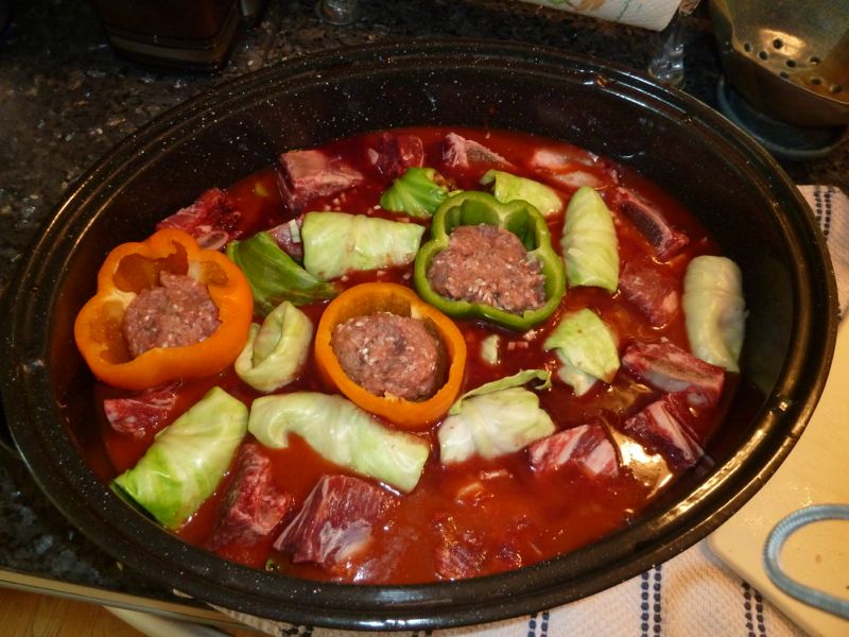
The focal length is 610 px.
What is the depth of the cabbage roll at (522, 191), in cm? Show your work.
Edges: (481, 179), (562, 207)
True size ~ 6.1 cm
Apparent size = sqrt((562 - 481)**2 + (207 - 179)**2) = 86 px
Depth = focal length * true size / apparent size = 610 * 6.1 / 86 = 43.3 cm
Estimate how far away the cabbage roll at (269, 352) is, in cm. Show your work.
Edges: (295, 306), (257, 390)
True size ~ 5.7 cm
Apparent size = sqrt((295 - 257)**2 + (390 - 306)**2) = 92 px
Depth = focal length * true size / apparent size = 610 * 5.7 / 92 = 37.8 cm
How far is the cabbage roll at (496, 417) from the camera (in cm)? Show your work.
Edges: (440, 460), (553, 422)
True size ~ 7.0 cm
Apparent size = sqrt((553 - 440)**2 + (460 - 422)**2) = 119 px
Depth = focal length * true size / apparent size = 610 * 7.0 / 119 = 35.9 cm
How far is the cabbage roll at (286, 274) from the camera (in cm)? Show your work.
Edges: (260, 232), (300, 306)
True size ~ 5.5 cm
Apparent size = sqrt((300 - 260)**2 + (306 - 232)**2) = 84 px
Depth = focal length * true size / apparent size = 610 * 5.5 / 84 = 39.9 cm
